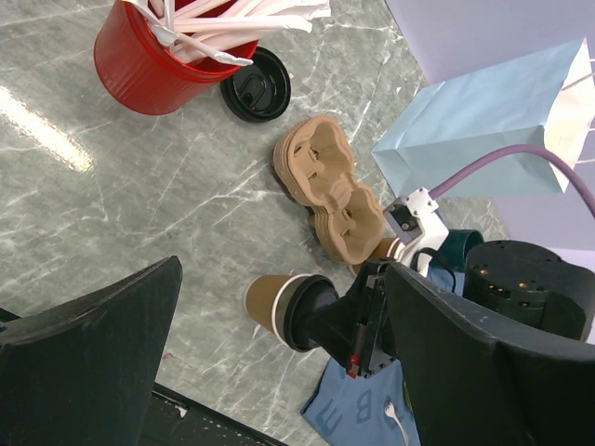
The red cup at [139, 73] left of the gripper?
Yes.

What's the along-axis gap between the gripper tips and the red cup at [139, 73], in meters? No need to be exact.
0.22 meters.

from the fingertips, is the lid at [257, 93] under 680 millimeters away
Yes.

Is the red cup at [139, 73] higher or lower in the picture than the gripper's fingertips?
Higher.

